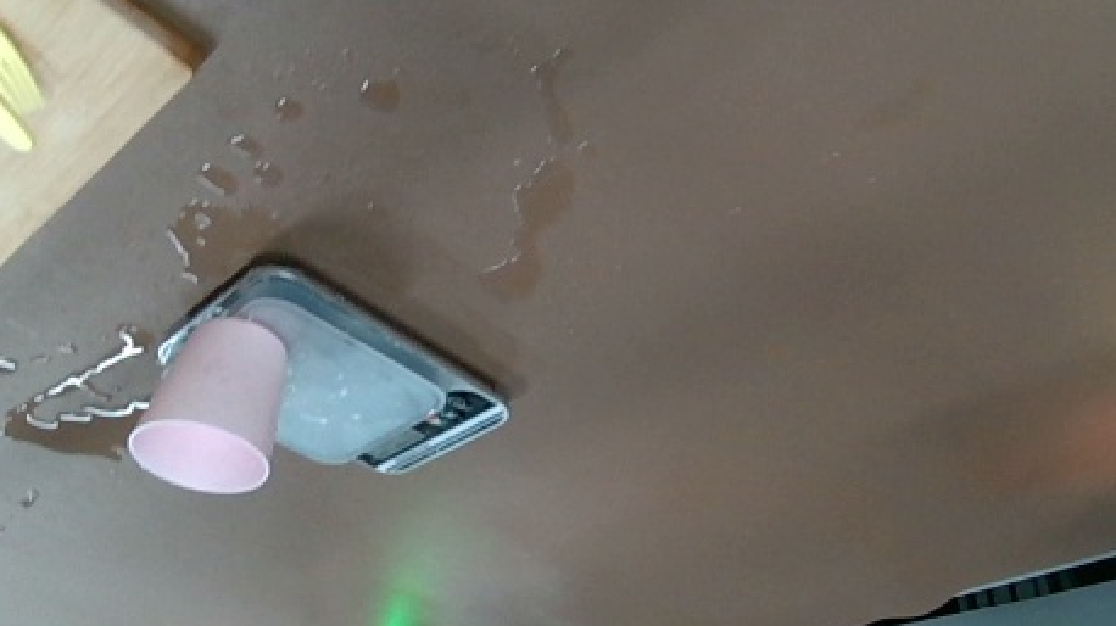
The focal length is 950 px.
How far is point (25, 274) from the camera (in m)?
0.600
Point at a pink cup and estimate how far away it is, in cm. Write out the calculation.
Location: (203, 434)
Opposite edges: (184, 486), (263, 327)
Apparent size = sqrt((263 - 184)^2 + (486 - 327)^2) = 178 px
Physical size: about 10.1 cm
Distance = focal length * physical size / apparent size = 950 * 10.1 / 178 = 53.9 cm
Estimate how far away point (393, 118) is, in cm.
48.8
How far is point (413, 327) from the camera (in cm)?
62.4
